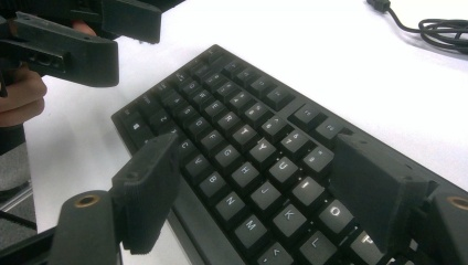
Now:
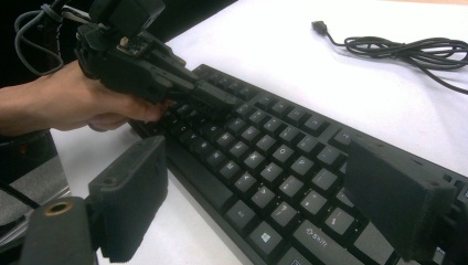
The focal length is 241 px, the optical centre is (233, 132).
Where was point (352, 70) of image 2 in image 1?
[429, 70]
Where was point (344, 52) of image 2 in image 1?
[416, 41]
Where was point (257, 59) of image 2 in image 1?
[289, 40]
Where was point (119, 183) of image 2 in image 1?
on the gripper
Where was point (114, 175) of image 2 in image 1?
on the gripper
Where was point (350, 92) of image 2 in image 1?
[428, 106]
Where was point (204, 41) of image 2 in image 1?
[220, 9]
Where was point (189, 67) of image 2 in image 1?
[199, 45]
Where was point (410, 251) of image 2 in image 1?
on the gripper
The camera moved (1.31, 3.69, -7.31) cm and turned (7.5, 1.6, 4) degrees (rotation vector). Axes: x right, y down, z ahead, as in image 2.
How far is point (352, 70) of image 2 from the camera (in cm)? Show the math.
Match in image 1: (429, 70)
Lens distortion: small
With the camera's turn undone = (429, 70) rotated by (-7.5, -1.6, -4) degrees = (409, 91)
Shift in x = 409 − 352 = 57 px
Pixels from centre = 409 − 233 = 176 px
Depth = (focal length × move right − pixels from centre × move ahead) ÷ shift = (241 × 1.31 − 176 × (-7.31)) ÷ 57 = (315.71 − (-1286.56)) ÷ 57 = 1602.27 ÷ 57 = 28.1 cm
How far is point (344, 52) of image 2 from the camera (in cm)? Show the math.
Match in image 1: (416, 41)
Lens distortion: small
With the camera's turn undone = (416, 41) rotated by (-7.5, -1.6, -4) degrees = (393, 66)
Shift in x = 393 − 344 = 49 px
Pixels from centre = 393 − 233 = 160 px
Depth = (focal length × move right − pixels from centre × move ahead) ÷ shift = (241 × 1.31 − 160 × (-7.31)) ÷ 49 = (315.71 − (-1169.6)) ÷ 49 = 1485.31 ÷ 49 = 30.3 cm
